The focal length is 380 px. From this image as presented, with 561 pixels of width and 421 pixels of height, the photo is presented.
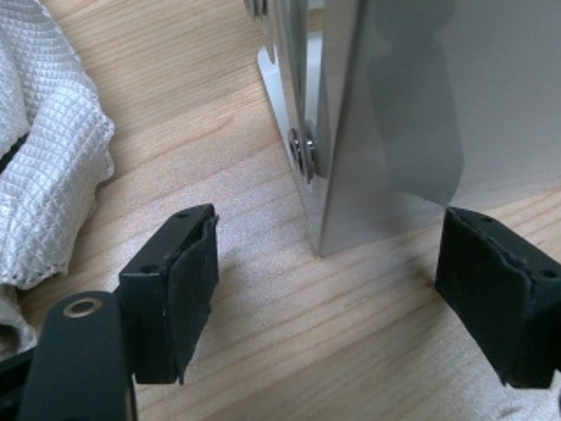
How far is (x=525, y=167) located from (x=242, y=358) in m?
0.082

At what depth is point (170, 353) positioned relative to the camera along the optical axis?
67 mm

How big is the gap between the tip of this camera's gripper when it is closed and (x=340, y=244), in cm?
0.8

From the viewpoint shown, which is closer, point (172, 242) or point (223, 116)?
point (172, 242)

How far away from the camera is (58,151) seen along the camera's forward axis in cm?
10.7

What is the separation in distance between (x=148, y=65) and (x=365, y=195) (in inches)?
4.24

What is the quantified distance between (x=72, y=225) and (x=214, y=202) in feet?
0.129

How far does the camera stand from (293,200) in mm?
118

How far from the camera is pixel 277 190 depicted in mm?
119

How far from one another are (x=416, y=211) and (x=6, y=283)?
9.9 centimetres

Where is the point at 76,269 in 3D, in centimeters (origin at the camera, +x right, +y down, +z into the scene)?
(-5.9, 1.7, 11.0)

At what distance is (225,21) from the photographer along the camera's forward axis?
0.151 metres

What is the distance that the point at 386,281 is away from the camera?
107 mm

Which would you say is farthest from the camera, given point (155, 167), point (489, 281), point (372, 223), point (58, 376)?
point (155, 167)

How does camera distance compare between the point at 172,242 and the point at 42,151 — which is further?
the point at 42,151

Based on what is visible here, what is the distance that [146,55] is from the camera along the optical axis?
0.144 meters

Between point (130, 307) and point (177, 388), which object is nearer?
point (130, 307)

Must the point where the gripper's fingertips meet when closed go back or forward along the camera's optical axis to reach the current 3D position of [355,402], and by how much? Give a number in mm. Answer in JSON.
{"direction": "back", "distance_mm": 18}

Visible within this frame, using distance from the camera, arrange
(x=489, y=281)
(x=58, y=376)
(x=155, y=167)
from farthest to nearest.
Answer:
(x=155, y=167) → (x=489, y=281) → (x=58, y=376)

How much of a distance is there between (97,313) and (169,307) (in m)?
0.011

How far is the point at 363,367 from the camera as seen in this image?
0.321ft

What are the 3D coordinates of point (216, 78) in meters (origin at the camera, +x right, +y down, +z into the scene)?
(-0.023, -0.048, 0.139)

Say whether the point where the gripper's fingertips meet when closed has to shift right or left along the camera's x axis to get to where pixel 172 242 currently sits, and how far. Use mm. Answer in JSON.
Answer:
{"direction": "left", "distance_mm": 34}

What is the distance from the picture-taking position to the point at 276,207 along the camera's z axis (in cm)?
11.7

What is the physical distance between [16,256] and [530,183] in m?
0.127

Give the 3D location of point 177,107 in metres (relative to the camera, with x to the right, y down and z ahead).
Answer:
(-0.036, -0.036, 0.134)

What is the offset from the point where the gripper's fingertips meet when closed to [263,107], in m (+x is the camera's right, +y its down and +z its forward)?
(-0.019, -0.042, 0.020)
